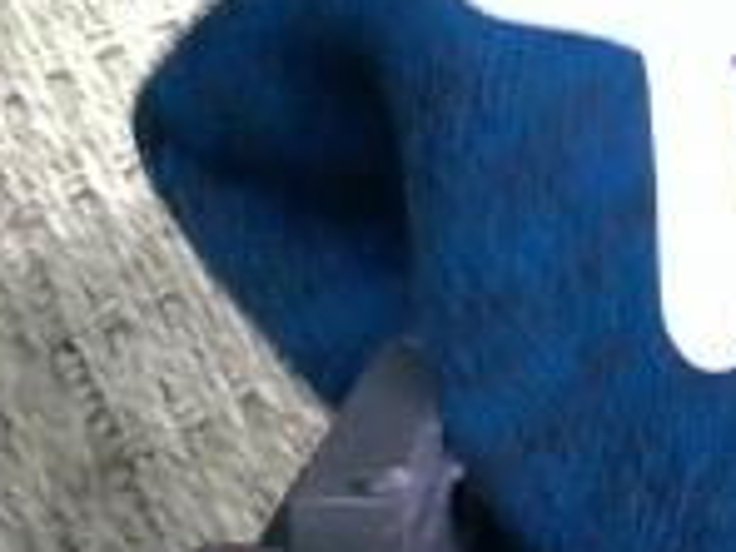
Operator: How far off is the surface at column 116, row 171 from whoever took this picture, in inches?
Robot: 8.6 inches
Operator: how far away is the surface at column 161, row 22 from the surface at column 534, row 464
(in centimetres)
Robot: 16.3 centimetres
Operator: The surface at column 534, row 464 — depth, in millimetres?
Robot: 87 millimetres
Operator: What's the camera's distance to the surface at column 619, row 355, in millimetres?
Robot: 89 millimetres
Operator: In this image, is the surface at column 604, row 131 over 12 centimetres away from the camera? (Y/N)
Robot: N
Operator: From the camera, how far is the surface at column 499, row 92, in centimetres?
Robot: 9.3 centimetres
